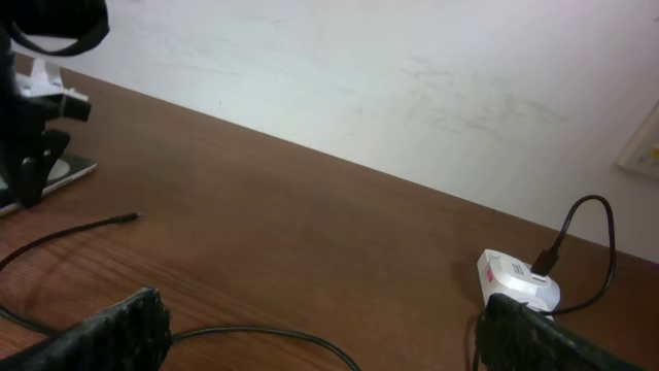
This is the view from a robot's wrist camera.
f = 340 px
Question: Project the fingertip-to-white adapter near (509, 278) vector onto the approach axis: how long is it?
Answer: 19.4 centimetres

Question: The white adapter near (509, 278), relative to the gripper: left side or right side?
Answer: right

